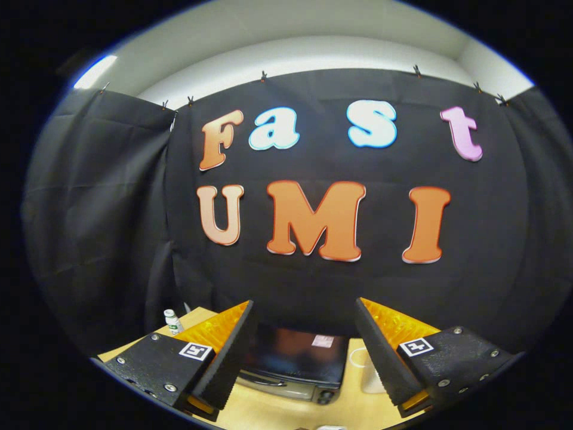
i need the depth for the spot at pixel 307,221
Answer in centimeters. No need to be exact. Approximately 69 cm
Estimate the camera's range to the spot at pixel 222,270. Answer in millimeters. Approximately 875 mm
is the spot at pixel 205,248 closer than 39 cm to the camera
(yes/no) No
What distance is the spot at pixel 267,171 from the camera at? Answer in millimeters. Approximately 748 mm
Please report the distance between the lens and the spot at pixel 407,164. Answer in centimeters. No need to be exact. Approximately 55 cm
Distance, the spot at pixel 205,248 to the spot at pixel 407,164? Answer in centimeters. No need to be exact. Approximately 97 cm
